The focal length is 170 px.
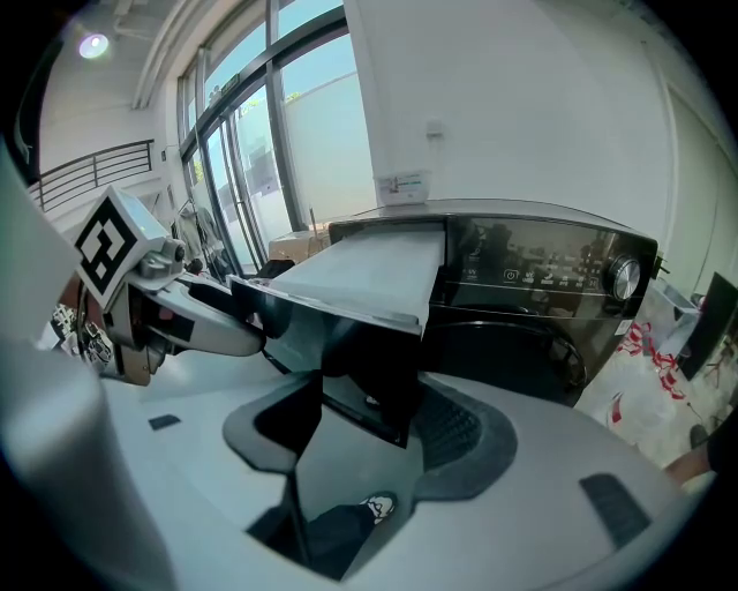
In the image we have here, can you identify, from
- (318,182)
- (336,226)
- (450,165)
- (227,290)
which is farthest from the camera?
(318,182)

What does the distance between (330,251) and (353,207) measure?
50.19 inches

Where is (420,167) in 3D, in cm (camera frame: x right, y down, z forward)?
(27.8, -65.7, 81.3)

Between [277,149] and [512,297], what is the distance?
6.407 feet

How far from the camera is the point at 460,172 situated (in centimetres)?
74.9

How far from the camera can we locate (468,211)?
19.2cm

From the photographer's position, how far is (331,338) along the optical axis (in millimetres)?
93

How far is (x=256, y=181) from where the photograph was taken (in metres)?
1.543

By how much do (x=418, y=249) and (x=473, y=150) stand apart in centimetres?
96.5

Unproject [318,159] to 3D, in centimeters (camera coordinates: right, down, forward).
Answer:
(-41.7, -107.2, 122.0)

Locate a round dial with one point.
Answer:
(624, 278)

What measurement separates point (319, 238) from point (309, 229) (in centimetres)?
61.3

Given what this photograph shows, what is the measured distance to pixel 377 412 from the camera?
0.097 meters

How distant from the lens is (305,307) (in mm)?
98

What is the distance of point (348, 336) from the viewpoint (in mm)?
85

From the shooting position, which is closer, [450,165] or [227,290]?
[227,290]

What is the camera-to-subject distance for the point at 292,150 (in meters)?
1.254

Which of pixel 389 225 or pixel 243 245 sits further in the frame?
pixel 243 245
